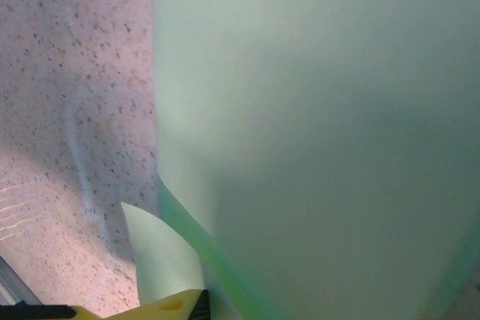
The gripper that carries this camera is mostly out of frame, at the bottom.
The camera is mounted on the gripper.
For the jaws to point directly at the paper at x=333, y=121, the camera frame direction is up.
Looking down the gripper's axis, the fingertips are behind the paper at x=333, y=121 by 0.005 metres.
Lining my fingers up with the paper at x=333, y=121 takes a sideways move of 0.018 metres to the right.
